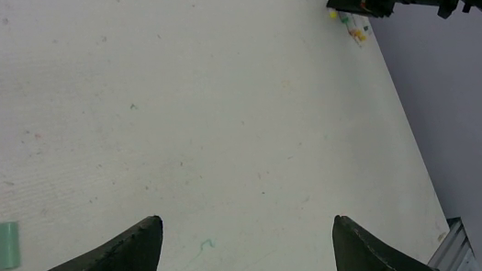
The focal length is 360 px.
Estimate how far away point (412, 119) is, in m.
0.791
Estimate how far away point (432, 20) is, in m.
0.716
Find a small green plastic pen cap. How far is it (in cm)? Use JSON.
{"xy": [7, 260], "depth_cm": 23.4}
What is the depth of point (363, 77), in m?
0.666
